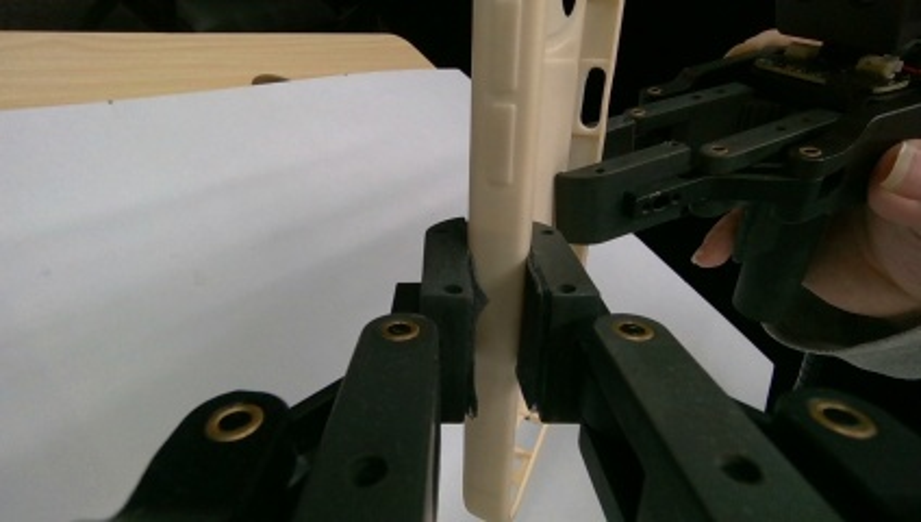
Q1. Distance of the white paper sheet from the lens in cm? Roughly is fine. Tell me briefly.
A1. Roughly 25 centimeters from the viewpoint.

